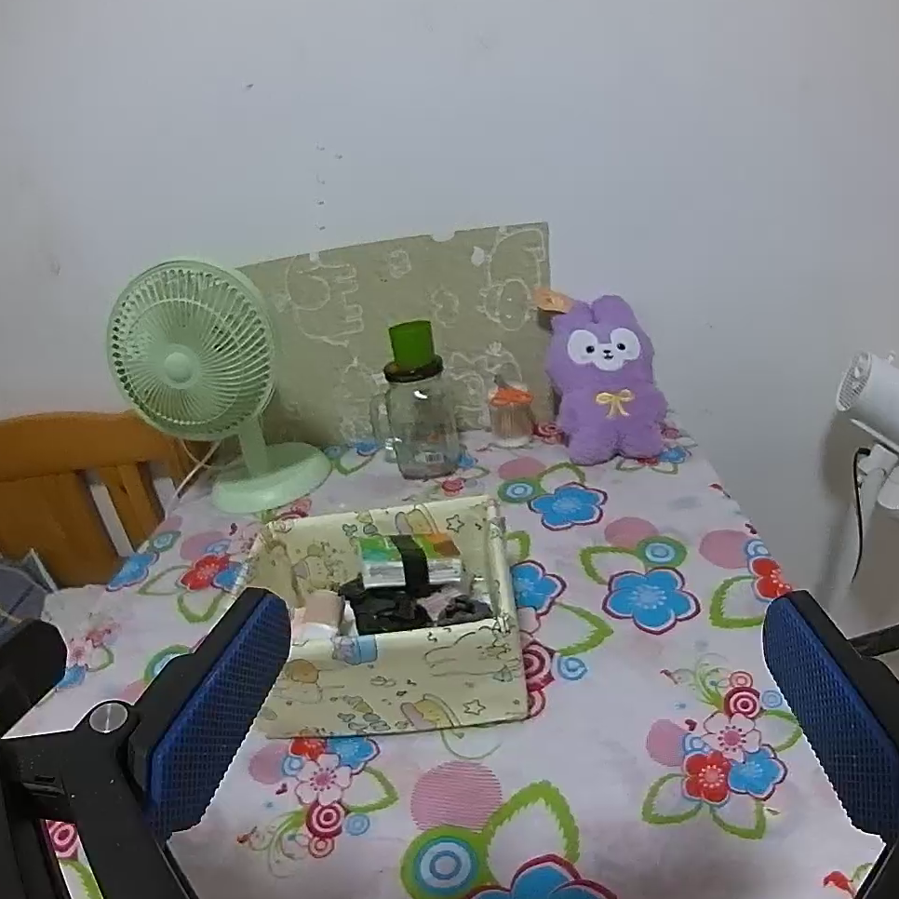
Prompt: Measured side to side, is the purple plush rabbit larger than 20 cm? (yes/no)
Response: No

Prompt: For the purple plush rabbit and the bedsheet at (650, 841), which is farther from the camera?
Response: Depth comparison of the purple plush rabbit and the bedsheet: the farther is the purple plush rabbit.

